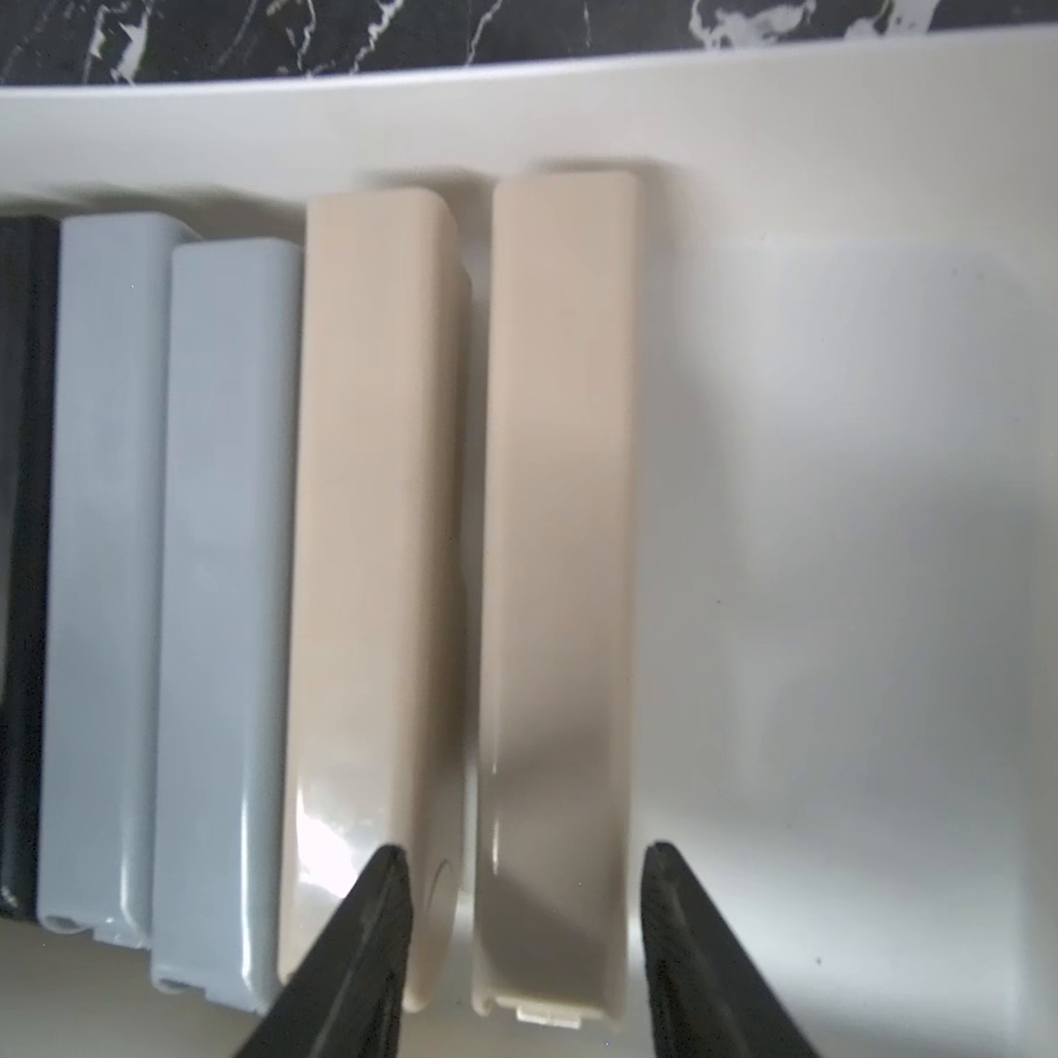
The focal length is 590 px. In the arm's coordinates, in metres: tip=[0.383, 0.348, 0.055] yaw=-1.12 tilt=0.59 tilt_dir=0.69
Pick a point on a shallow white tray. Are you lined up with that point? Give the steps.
Shallow white tray: at (990, 306)
Spot straight below the gripper: (540, 864)
Offset right in the image: about 0.090 m
Offset up in the image: about 0.100 m
Image right, in the arm's axes = (cos(yaw), sin(yaw)) = (cos(-1.12), sin(-1.12)) = (0.436, -0.900)
Image up, in the arm's axes = (-sin(yaw), cos(yaw)) = (0.900, 0.436)
Move = offset right * image right + offset up * image up = 0.090 * (0.436, -0.900) + 0.100 * (0.900, 0.436) = (0.129, -0.037) m
Goal = tip + move = (0.383, 0.348) + (0.129, -0.037) = (0.512, 0.311) m
Distance to move = sqrt(0.129^2 + (-0.037)^2) = 0.134 m
Lined up (within 0.02 m)? 0.134 >= 0.02, so no
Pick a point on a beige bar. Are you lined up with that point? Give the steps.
Beige bar: at (567, 222)
Spot straight below the gripper: (540, 864)
Offset right in the image: about 0.005 m
Offset up in the image: about 0.101 m
Image right, in the arm's axes = (cos(yaw), sin(yaw)) = (cos(-1.12), sin(-1.12)) = (0.436, -0.900)
Image up, in the arm's axes = (-sin(yaw), cos(yaw)) = (0.900, 0.436)
Move = offset right * image right + offset up * image up = 0.005 * (0.436, -0.900) + 0.101 * (0.900, 0.436) = (0.093, 0.040) m
Goal = tip + move = (0.383, 0.348) + (0.093, 0.040) = (0.476, 0.388) m
Distance to move = sqrt(0.093^2 + 0.040^2) = 0.101 m
Lined up (within 0.02 m)? 0.101 >= 0.02, so no
